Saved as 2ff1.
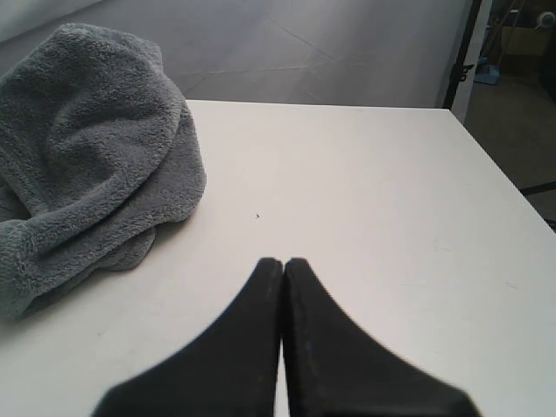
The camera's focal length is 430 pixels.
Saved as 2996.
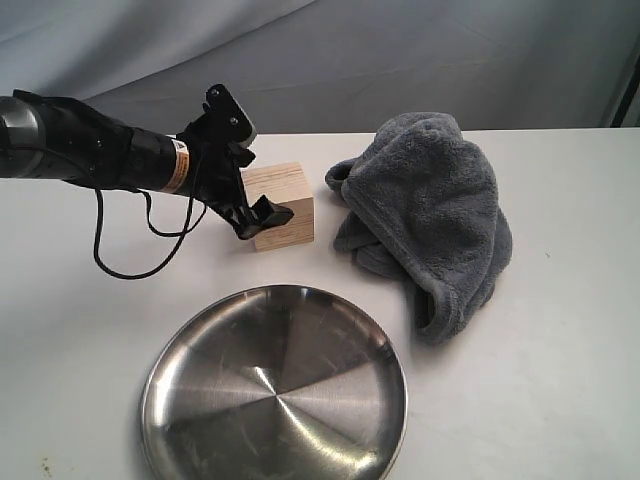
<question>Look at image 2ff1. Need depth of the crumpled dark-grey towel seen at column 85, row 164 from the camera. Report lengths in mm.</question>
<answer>341 millimetres</answer>
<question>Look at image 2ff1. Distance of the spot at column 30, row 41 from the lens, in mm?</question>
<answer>924 millimetres</answer>
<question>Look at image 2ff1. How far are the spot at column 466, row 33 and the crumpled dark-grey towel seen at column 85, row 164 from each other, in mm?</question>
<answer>1005 millimetres</answer>
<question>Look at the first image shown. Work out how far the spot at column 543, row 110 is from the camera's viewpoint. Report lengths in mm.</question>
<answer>2644 millimetres</answer>
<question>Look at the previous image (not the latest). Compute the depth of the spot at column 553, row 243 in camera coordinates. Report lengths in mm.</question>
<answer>405 millimetres</answer>
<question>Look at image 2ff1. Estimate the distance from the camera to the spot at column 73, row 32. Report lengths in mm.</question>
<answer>341 millimetres</answer>
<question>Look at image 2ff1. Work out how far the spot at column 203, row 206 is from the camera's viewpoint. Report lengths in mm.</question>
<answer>416 millimetres</answer>
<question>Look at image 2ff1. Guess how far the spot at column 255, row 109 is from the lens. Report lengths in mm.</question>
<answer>616 millimetres</answer>
